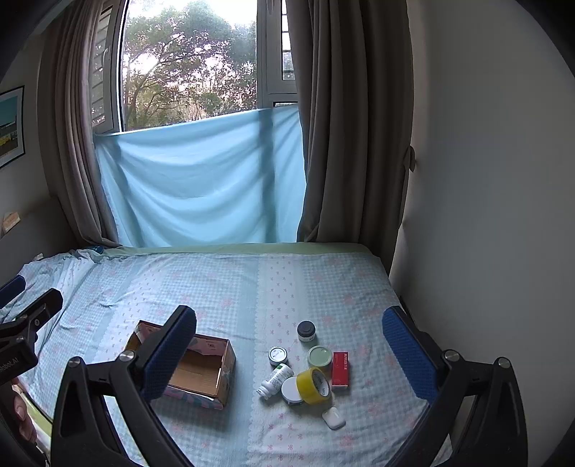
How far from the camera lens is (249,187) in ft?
3.501

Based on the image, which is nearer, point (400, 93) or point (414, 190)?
point (400, 93)

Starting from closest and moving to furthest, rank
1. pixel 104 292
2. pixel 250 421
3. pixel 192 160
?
1. pixel 250 421
2. pixel 104 292
3. pixel 192 160

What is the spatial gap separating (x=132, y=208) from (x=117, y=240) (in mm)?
274

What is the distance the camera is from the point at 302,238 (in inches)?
42.21

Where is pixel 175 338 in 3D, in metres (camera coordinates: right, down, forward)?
(-0.052, 0.043, 0.087)

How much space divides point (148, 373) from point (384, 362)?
2.041 ft

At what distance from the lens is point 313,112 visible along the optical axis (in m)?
0.689

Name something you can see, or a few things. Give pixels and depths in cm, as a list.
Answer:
- pale green jar (319,356): 52.2 cm
- red flat box (340,365): 49.3 cm
- black-lidded jar (306,331): 58.3 cm
- small silver tin (277,355): 54.4 cm
- yellow tape roll (313,384): 39.3 cm
- white small case (333,417): 39.2 cm

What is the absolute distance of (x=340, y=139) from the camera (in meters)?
0.722

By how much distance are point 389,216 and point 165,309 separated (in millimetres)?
985

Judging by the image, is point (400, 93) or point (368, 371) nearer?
point (368, 371)

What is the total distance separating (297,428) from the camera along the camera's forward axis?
0.385 metres

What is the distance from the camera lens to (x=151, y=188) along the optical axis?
103.3 centimetres

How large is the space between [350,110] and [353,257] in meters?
0.587

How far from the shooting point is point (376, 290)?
0.741 metres

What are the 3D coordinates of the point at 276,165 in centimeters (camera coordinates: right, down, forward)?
(-5.0, -38.9, 100.9)

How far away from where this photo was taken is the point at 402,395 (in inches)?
16.48
